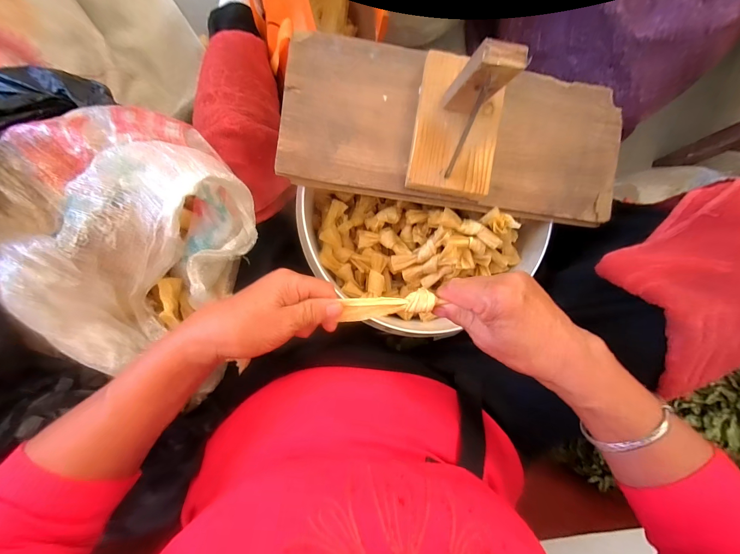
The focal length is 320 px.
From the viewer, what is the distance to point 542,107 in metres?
0.37

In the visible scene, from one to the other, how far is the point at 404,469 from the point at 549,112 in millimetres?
396

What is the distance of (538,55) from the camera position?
0.59 m

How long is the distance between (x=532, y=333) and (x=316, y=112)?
30.7 centimetres

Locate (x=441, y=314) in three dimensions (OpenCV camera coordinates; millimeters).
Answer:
(65, 34, 295)

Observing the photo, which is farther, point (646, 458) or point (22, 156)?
point (22, 156)

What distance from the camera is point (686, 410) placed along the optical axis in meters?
0.52

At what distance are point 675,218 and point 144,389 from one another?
488mm

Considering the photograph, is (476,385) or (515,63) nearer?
(515,63)

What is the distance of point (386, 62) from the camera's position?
35.8 cm

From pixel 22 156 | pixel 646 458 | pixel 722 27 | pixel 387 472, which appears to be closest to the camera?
pixel 387 472

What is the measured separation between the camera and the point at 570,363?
242 mm

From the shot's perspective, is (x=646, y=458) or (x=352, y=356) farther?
(x=352, y=356)

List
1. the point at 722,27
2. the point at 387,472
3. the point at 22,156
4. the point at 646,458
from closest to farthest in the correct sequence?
the point at 387,472, the point at 646,458, the point at 22,156, the point at 722,27

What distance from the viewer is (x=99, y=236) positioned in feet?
0.85

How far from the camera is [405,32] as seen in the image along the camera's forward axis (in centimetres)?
58.2

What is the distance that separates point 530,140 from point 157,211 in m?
0.39

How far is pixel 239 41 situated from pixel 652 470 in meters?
0.68

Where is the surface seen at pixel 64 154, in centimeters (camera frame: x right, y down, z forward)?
(-27.4, -11.0, 29.0)

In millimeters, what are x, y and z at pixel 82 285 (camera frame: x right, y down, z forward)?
(-236, 7, 265)

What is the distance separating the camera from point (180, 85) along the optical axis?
2.068 ft

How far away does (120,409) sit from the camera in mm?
227

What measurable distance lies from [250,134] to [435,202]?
24.6 centimetres
